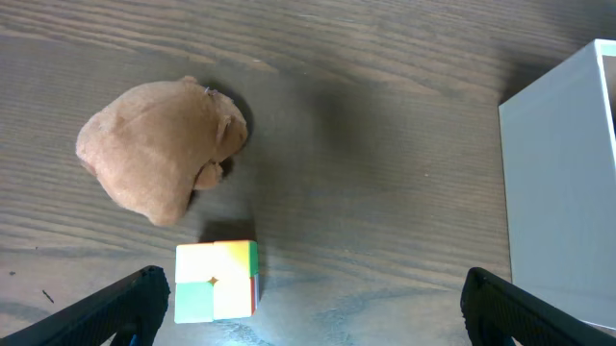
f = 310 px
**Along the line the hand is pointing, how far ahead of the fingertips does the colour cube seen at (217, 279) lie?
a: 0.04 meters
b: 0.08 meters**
b

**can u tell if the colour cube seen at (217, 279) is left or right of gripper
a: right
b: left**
b

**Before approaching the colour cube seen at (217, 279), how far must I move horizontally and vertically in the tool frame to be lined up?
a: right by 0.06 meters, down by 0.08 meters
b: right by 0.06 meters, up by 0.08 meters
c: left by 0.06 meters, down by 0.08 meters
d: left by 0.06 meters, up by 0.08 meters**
c

